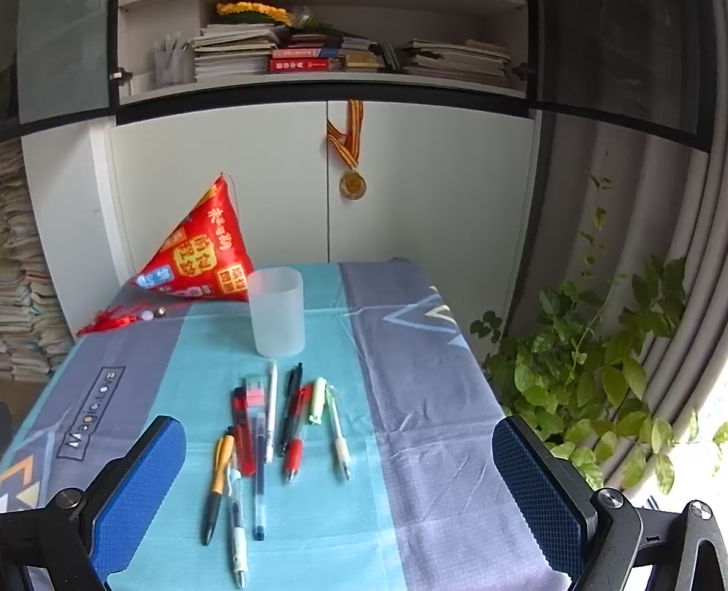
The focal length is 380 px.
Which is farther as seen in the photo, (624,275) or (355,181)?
(355,181)

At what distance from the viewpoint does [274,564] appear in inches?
9.22

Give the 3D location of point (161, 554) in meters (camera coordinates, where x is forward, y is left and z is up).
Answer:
(0.221, 0.165, -0.214)

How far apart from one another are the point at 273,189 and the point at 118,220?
0.408 meters

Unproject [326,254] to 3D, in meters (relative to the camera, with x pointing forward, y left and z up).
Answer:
(0.926, 0.093, 0.103)

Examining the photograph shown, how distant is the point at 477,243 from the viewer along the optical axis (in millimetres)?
969

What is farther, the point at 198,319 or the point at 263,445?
the point at 198,319

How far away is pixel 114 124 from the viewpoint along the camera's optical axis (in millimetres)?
692

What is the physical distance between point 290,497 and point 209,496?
2.92 inches

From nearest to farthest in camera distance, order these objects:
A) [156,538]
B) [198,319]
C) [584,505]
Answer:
[584,505] < [156,538] < [198,319]

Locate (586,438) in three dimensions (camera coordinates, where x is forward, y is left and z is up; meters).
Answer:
(0.586, -0.430, -0.265)

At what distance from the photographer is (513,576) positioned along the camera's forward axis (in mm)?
223

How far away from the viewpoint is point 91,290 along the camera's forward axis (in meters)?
0.802

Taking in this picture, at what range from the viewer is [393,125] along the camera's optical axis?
0.794m

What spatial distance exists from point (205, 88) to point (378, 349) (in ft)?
2.258

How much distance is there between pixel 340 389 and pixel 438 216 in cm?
62.2

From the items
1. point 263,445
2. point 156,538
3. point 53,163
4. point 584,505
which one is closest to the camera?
point 584,505

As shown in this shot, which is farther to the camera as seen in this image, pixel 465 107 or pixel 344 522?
pixel 465 107

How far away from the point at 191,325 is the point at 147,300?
13.4cm

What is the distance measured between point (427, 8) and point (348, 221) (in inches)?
27.86

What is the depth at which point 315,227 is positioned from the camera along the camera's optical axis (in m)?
0.889

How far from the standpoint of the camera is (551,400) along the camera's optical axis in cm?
59.5

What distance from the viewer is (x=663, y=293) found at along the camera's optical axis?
543mm
